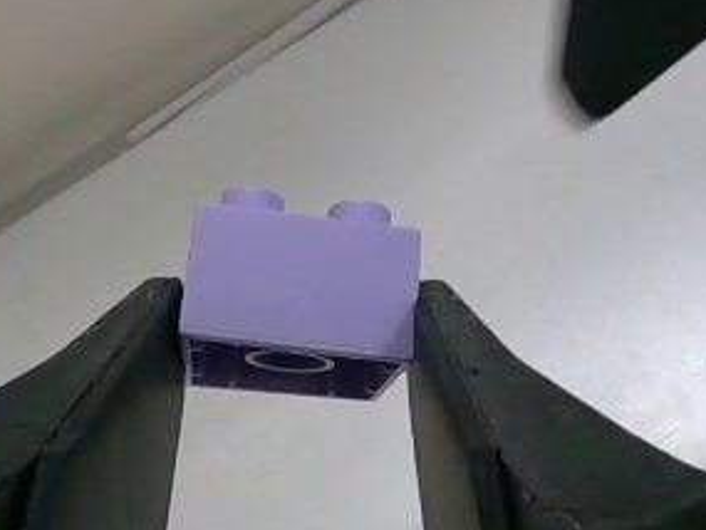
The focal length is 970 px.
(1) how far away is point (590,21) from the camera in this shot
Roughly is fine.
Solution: about 190 millimeters
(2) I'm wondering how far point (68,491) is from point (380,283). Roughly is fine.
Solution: about 57 millimeters
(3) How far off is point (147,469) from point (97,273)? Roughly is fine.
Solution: about 411 millimeters
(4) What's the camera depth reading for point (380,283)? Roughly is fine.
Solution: about 131 millimeters
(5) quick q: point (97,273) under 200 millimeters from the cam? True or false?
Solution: false
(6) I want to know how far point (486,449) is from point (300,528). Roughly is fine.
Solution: about 359 millimeters
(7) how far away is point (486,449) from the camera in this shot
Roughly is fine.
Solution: about 84 millimeters
